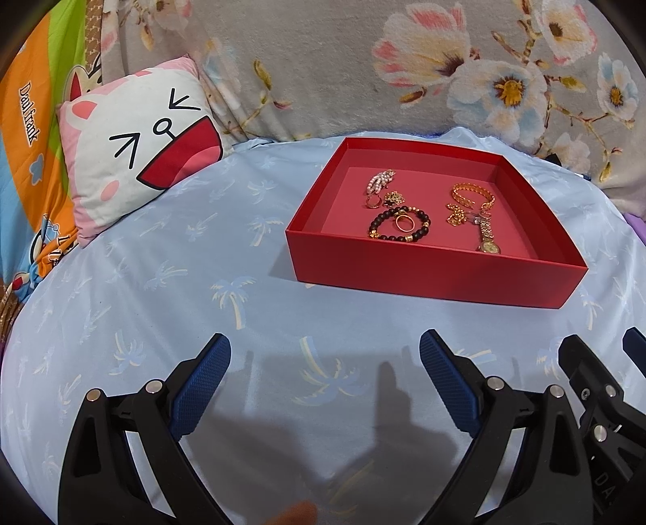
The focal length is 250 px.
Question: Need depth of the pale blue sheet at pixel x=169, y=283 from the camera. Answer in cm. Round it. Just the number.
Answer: 20

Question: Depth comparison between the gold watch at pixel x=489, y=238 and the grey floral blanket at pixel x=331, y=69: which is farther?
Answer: grey floral blanket

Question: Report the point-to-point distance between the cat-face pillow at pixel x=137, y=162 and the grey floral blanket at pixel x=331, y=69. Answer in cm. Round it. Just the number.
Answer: 38

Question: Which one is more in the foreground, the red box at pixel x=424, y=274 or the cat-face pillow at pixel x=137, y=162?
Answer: red box

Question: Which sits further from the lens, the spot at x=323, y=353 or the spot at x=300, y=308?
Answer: spot at x=300, y=308

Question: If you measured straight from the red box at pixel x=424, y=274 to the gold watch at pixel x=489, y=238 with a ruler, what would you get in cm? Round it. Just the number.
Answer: 11

